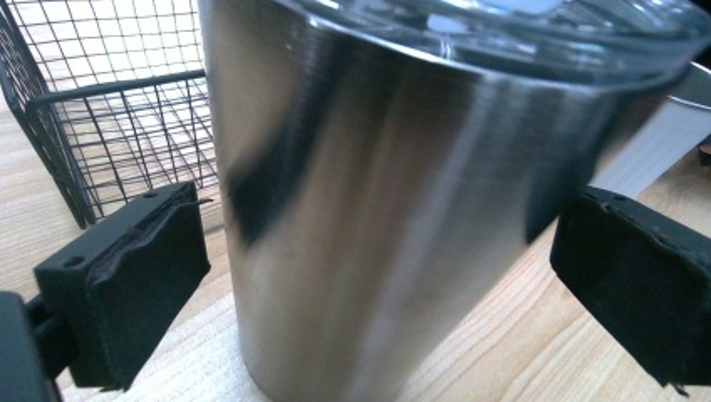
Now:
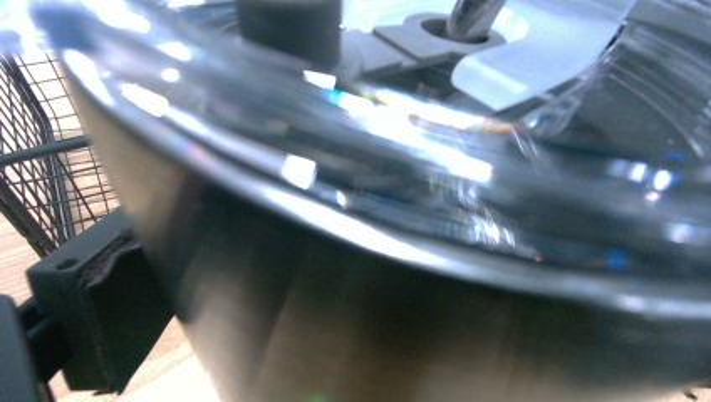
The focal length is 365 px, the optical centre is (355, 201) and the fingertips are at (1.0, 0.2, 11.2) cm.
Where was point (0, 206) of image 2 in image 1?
[33, 143]
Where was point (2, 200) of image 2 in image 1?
[35, 136]
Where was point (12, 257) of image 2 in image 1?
[23, 205]
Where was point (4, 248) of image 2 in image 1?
[14, 197]
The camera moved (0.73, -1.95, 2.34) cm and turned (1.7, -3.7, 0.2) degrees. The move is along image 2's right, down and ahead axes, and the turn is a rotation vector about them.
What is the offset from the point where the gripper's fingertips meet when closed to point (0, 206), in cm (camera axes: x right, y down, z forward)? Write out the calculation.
Same point in image 1: (33, 143)
Lens distortion: small
Without the rotation = (33, 143) rotated by (-1.7, 3.7, -0.2) degrees = (74, 158)
Shift in x = 74 − 0 = 74 px
Pixels from centre = 74 − 355 = -281 px
Depth = (focal length × move right − pixels from centre × move ahead) ÷ shift = (365 × 0.73 − (-281) × 2.34) ÷ 74 = (266.45 − (-657.54)) ÷ 74 = 923.99 ÷ 74 = 12.5 cm
Right of the camera = (x − centre x) × depth ÷ focal length = (0 − 355) × 12.5 ÷ 365 = -12.2 cm
Down from the camera = (y − centre y) × depth ÷ focal length = (206 − 201) × 12.5 ÷ 365 = 0.2 cm
From the fingertips = (right, down, depth) − fingertips = (-12.2, 0.2, 12.5) − (1.0, 0.2, 11.2) = (-13.2, 0.0, 1.3) cm
Is that point where the fingertips would close? no
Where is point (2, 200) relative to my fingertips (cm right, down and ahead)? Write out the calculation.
Same point in image 1: (35, 136)
Lens distortion: small
Without the rotation = (35, 136) rotated by (-1.7, 3.7, -0.2) degrees = (76, 151)
Shift in x = 76 − 2 = 74 px
Pixels from centre = 76 − 355 = -279 px
Depth = (focal length × move right − pixels from centre × move ahead) ÷ shift = (365 × 0.73 − (-279) × 2.34) ÷ 74 = (266.45 − (-652.86)) ÷ 74 = 919.31 ÷ 74 = 12.4 cm
Right of the camera = (x − centre x) × depth ÷ focal length = (2 − 355) × 12.4 ÷ 365 = -12.0 cm
Down from the camera = (y − centre y) × depth ÷ focal length = (200 − 201) × 12.4 ÷ 365 = 0.0 cm
From the fingertips = (right, down, depth) − fingertips = (-12.0, 0.0, 12.4) − (1.0, 0.2, 11.2) = (-13.0, -0.2, 1.2) cm
Is that point where the fingertips would close? no
